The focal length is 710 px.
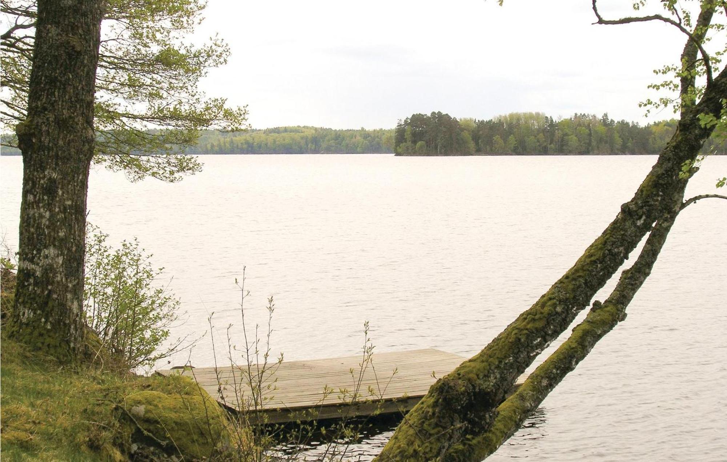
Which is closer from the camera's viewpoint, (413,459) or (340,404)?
(413,459)

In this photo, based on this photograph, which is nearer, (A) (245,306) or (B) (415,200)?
(A) (245,306)

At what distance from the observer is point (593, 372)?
13.2 m

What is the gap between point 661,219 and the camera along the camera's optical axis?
4453 millimetres

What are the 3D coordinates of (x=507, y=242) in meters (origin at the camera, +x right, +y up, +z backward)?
(6.43, -0.51, -31.45)

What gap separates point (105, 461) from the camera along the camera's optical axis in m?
5.54

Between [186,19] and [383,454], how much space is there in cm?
929

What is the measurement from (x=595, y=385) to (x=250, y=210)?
129ft

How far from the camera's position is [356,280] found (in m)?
22.3

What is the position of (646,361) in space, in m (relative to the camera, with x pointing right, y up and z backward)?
(5.54, -2.55, -13.83)

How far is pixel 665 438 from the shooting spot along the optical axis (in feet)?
33.6

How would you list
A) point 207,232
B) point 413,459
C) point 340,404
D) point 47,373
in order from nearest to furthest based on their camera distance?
point 413,459
point 47,373
point 340,404
point 207,232

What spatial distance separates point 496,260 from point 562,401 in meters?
14.8

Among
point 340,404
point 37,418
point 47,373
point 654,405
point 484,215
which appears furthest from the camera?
point 484,215

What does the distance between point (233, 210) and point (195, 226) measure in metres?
11.7

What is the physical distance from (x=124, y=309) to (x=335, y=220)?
33308mm

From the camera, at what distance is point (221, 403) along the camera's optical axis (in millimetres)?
9812

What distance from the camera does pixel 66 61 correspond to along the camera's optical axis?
712cm

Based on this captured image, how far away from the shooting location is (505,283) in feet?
70.4

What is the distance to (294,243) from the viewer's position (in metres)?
31.4

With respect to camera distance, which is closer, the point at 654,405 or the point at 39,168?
the point at 39,168

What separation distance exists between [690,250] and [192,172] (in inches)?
901

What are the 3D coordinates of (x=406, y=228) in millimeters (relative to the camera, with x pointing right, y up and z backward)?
(2295, 126, -37594)
